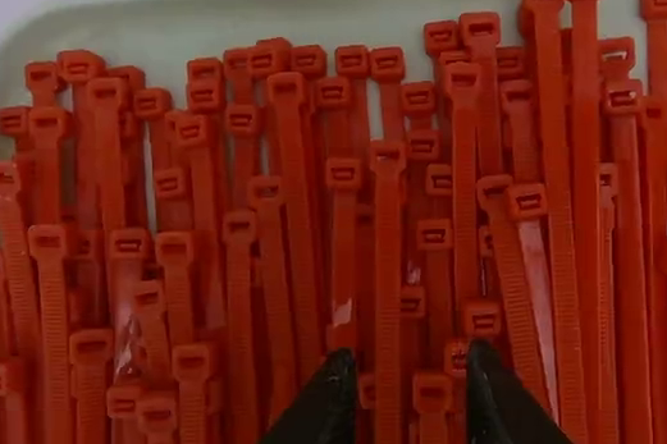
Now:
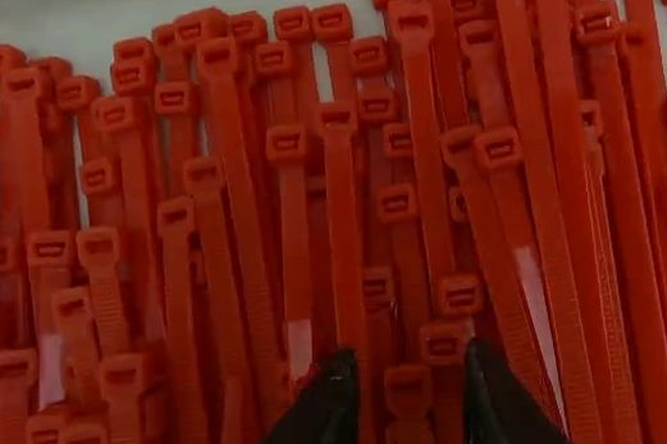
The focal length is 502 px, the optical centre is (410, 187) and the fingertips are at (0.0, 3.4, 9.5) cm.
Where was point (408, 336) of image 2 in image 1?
[434, 349]
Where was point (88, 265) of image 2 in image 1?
[164, 264]
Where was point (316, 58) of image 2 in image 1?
[369, 92]
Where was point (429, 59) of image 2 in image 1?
[474, 114]
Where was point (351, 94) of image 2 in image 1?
[399, 131]
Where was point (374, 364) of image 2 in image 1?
[404, 369]
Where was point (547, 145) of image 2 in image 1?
[568, 199]
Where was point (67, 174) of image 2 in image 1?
[138, 175]
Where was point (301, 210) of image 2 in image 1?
[350, 232]
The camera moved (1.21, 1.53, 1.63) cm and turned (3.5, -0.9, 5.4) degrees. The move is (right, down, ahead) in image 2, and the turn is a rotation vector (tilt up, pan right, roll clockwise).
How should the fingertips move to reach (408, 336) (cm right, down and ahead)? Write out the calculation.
Same point in image 1: (434, 349)
Lens distortion: small
Corrected for the turn = (434, 349) rotated by (-3.5, 0.9, -5.4) degrees = (459, 380)
Disparity in x = 459 - 408 = 51 px
Pixels from centre = 459 - 410 = 49 px
Depth = (focal length × move right - pixels from centre × move ahead) / disparity = (502 × 1.21 - 49 × 1.63) / 51 = (607.42 - 79.87) / 51 = 527.55 / 51 = 10.3 cm
Right of the camera = (x - centre x) × depth / focal length = (408 - 410) × 10.3 / 502 = 0.0 cm
Down from the camera = (y - centre y) × depth / focal length = (336 - 187) × 10.3 / 502 = 3.1 cm
Offset = (right, down, depth) - fingertips = (0.0, 3.1, 10.3) - (0.0, 3.4, 9.5) = (0.0, -0.3, 0.8) cm
If I closed now, would that point be between the fingertips? maybe
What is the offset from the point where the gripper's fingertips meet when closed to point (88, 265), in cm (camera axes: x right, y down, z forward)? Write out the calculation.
Same point in image 1: (164, 264)
Lens distortion: small
Corrected for the turn = (164, 264) rotated by (-3.5, 0.9, -5.4) degrees = (180, 318)
Disparity in x = 180 - 88 = 92 px
Pixels from centre = 180 - 410 = -230 px
Depth = (focal length × move right - pixels from centre × move ahead) / disparity = (502 × 1.21 - (-230) × 1.63) / 92 = (607.42 - (-374.9)) / 92 = 982.32 / 92 = 10.7 cm
Right of the camera = (x - centre x) × depth / focal length = (88 - 410) × 10.7 / 502 = -6.9 cm
Down from the camera = (y - centre y) × depth / focal length = (265 - 187) × 10.7 / 502 = 1.7 cm
Offset = (right, down, depth) - fingertips = (-6.9, 1.7, 10.7) - (0.0, 3.4, 9.5) = (-6.9, -1.7, 1.2) cm
If I closed now, would that point be between the fingertips? no
